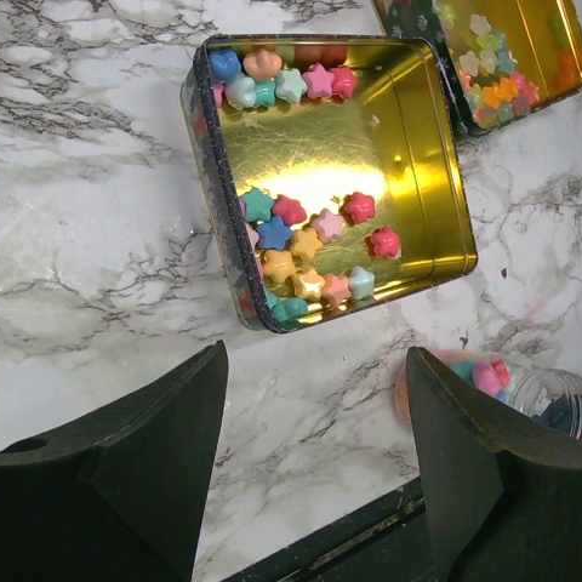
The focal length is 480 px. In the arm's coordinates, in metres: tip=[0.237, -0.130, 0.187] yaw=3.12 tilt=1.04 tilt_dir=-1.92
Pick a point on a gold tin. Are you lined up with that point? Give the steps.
Gold tin: at (383, 144)
Spot straight below the gripper: (194, 347)
Offset right in the image ≈ 0.139 m
Offset up in the image ≈ 0.154 m
Image right, in the arm's axes = (cos(yaw), sin(yaw)) = (cos(3.12), sin(3.12)) = (-1.000, 0.022)
Image up, in the arm's axes = (-sin(yaw), cos(yaw)) = (-0.022, -1.000)
Move = offset right * image right + offset up * image up = 0.139 * (-1.000, 0.022) + 0.154 * (-0.022, -1.000) = (-0.142, -0.151) m
New position = tip + move = (0.237, -0.130) + (-0.142, -0.151) = (0.095, -0.281) m
Length of the move = sqrt((-0.142)^2 + (-0.151)^2) = 0.207 m
Lined up (within 0.02 m)? 0.207 >= 0.02, so no
